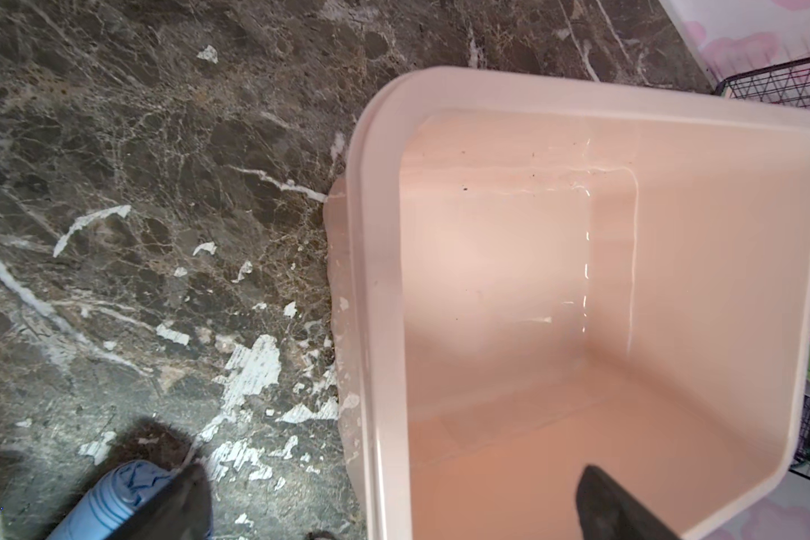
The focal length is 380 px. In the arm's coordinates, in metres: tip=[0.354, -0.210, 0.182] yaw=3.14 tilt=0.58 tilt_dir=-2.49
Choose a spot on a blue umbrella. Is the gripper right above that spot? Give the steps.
Blue umbrella: pixel (99, 518)
Going straight down, the gripper lands at: (271, 325)
Error right in the image ≈ -0.090 m
Error up in the image ≈ -0.071 m
Image right, in the arm's axes = (cos(yaw), sin(yaw)) = (cos(3.14), sin(3.14)) = (-1.000, 0.002)
Image up, in the arm's axes = (-sin(yaw), cos(yaw)) = (-0.002, -1.000)
Move = error right · image right + error up · image up = -0.090 · (-1.000, 0.002) + (-0.071) · (-0.002, -1.000) = (0.090, 0.071) m
Goal = tip + move = (0.354, -0.210) + (0.090, 0.071) = (0.444, -0.139) m
Distance to move = √(0.090² + 0.071²) = 0.115 m
Lined up (within 0.02 m)? 0.115 ≥ 0.02, so no
